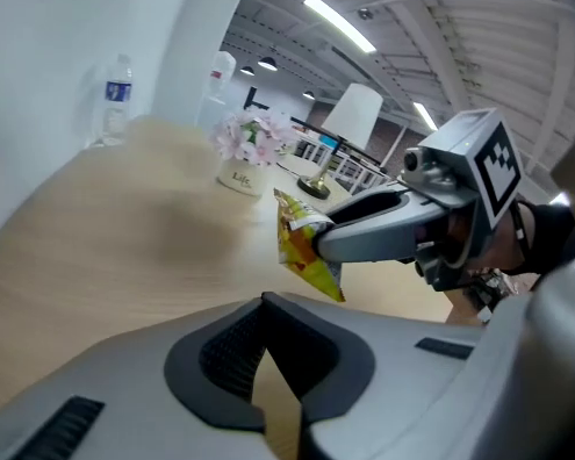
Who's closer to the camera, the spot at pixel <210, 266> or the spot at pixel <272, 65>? Depth-wise, of the spot at pixel <210, 266> and the spot at pixel <272, 65>, the nearer is the spot at pixel <210, 266>.
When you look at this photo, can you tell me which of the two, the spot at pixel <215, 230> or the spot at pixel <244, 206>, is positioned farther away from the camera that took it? Comparing how far the spot at pixel <215, 230> and the spot at pixel <244, 206> are from the camera, the farther is the spot at pixel <244, 206>.
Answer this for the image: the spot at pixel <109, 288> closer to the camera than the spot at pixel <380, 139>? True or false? true
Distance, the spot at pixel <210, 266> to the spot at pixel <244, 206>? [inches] Measured in 3D, the distance from the spot at pixel <210, 266> to the spot at pixel <244, 206> is 6.8 inches.
